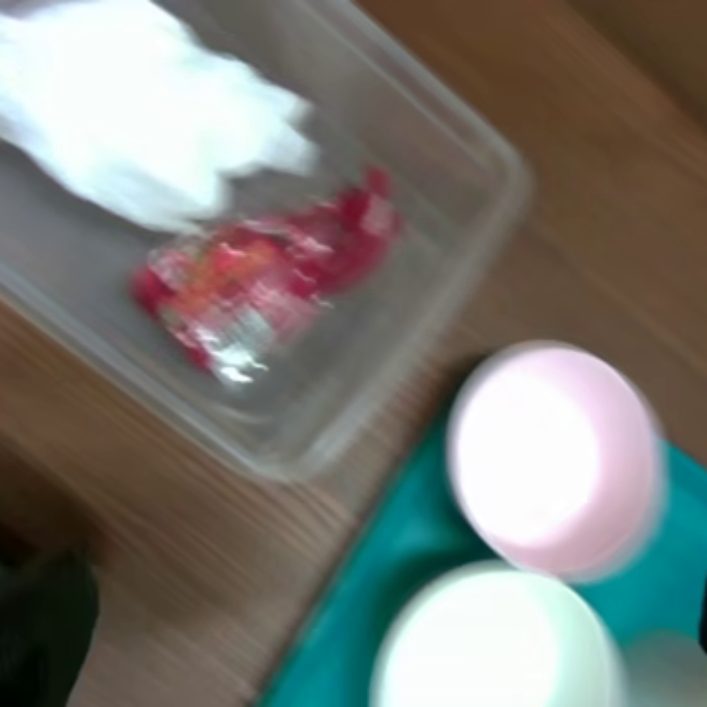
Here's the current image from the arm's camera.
How far left or right, up or down, and forward or back must the fingertips move to reach the bowl near (497, 639)? Measure in inches. Round it. Format: JSON Use signs: + is left and up and forward.
Answer:
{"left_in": -2, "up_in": -8, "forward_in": 6}
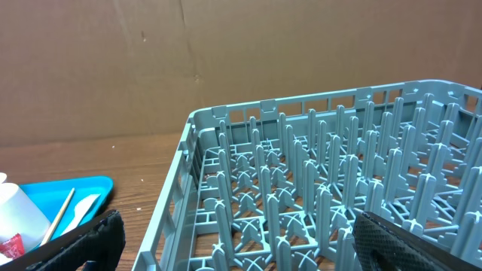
How far left or right, up or down, and forward or back must the fingertips move to reach the red wrapper? Measure in inches. Round it. Format: JSON Positive means left and up and forward.
Answer:
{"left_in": 11, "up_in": -7, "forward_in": 6}
